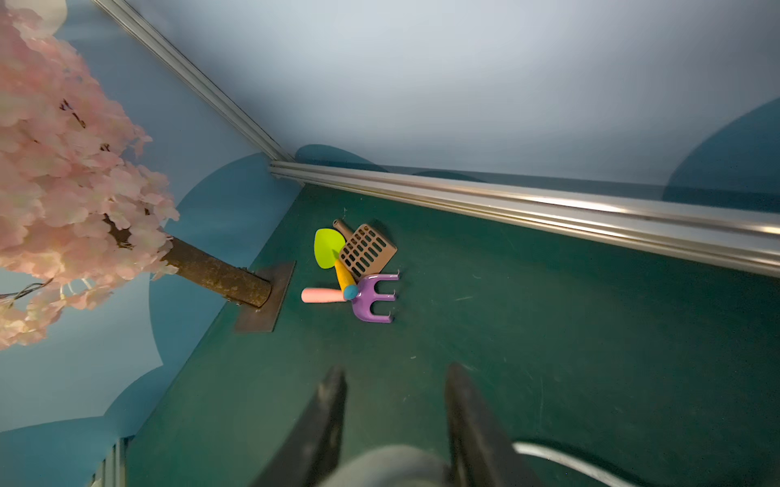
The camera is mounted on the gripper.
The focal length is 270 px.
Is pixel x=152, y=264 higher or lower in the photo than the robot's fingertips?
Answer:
higher
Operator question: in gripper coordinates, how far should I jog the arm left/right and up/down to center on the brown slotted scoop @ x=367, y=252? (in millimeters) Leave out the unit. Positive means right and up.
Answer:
-46, -167
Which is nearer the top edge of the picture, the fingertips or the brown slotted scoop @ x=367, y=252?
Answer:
the brown slotted scoop @ x=367, y=252
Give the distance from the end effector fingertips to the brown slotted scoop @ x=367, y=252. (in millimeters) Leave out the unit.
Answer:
399
